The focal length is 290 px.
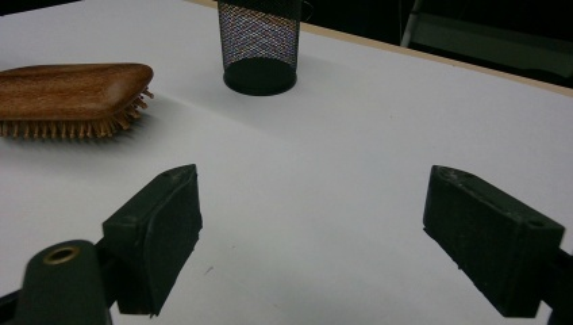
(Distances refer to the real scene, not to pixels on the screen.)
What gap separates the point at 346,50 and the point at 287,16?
0.548 ft

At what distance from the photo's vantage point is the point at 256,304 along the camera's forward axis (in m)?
0.15

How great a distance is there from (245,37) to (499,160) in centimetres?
25.0

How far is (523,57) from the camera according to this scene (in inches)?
54.03

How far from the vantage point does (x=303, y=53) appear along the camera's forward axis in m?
0.40

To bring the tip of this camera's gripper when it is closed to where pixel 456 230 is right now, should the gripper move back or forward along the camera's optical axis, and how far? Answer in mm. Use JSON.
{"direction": "back", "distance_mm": 29}

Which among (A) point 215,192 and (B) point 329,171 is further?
(B) point 329,171

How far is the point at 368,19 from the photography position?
173.8cm

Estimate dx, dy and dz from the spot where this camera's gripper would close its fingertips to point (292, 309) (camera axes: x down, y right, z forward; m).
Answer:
(0.070, -0.005, 0.041)

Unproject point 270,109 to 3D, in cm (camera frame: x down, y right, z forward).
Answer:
(-5.3, -1.5, 29.3)

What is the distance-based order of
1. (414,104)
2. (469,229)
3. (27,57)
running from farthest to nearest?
(27,57)
(414,104)
(469,229)

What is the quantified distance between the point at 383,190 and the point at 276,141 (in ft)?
0.32

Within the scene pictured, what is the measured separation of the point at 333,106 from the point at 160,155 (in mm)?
172

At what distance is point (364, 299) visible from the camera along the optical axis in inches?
6.25

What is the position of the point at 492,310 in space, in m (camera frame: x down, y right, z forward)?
(0.080, 0.112, 0.158)

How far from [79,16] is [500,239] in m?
0.59

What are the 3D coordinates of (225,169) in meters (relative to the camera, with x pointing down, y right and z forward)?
(0.006, -0.047, 0.227)

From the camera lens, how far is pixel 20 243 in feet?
0.57

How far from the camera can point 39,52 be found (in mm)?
361

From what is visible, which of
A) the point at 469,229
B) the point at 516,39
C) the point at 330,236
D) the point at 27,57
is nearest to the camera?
the point at 469,229

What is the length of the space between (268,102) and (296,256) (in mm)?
173

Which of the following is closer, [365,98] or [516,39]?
[365,98]

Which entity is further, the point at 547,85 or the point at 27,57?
the point at 547,85

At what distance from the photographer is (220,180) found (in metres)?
0.22

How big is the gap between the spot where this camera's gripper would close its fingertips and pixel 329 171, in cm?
12.2

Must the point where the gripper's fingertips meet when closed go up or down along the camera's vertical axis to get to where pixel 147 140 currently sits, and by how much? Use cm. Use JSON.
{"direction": "up", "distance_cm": 2.5}

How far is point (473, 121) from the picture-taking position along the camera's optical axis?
29.3 centimetres
